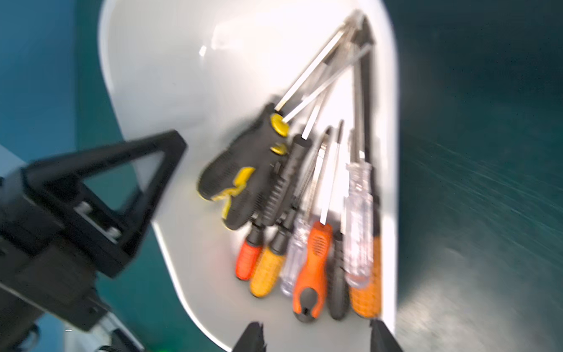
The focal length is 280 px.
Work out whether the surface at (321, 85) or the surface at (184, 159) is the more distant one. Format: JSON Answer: {"value": "surface at (184, 159)"}
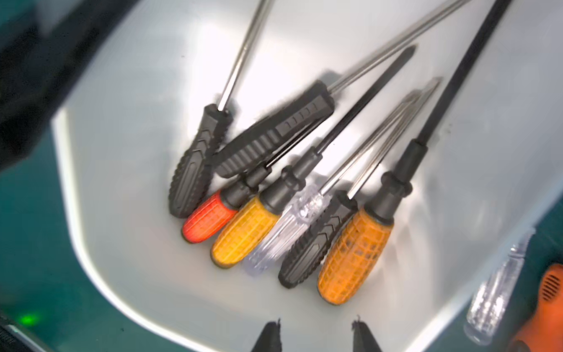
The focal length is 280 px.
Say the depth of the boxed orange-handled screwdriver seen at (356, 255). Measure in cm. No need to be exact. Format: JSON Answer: {"value_cm": 15}
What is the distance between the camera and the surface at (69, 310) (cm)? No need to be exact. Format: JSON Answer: {"value_cm": 29}
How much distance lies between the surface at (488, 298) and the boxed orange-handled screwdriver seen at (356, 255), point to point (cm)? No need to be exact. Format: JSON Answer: {"value_cm": 8}
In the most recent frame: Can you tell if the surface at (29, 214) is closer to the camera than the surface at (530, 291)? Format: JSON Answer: {"value": false}
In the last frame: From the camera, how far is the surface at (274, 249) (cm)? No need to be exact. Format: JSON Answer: {"value_cm": 18}
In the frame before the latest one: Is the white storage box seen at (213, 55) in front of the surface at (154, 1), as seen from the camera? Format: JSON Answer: {"value": false}
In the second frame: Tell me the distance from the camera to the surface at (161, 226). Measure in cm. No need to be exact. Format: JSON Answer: {"value_cm": 18}
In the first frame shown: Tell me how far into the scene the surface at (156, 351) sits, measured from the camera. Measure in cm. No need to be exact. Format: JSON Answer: {"value_cm": 42}
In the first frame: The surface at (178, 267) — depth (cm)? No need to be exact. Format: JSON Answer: {"value_cm": 22}
